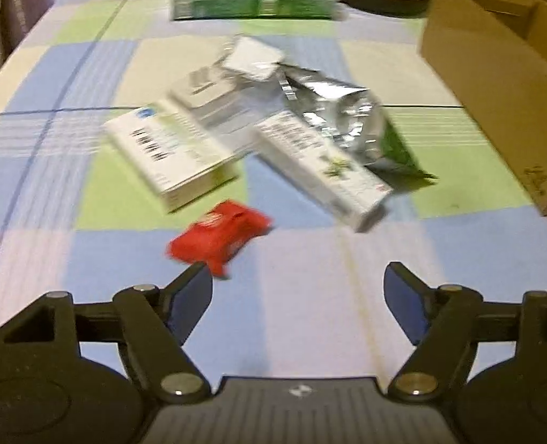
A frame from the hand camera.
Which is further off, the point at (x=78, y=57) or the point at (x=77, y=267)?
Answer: point at (x=78, y=57)
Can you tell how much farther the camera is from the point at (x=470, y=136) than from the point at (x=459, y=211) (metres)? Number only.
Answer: 0.075
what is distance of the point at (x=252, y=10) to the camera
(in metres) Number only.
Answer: 0.551
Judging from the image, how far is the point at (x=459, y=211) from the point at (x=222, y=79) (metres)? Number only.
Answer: 0.272
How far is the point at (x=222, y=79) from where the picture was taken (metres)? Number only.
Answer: 0.400
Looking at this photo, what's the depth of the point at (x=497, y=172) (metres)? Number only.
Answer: 0.377
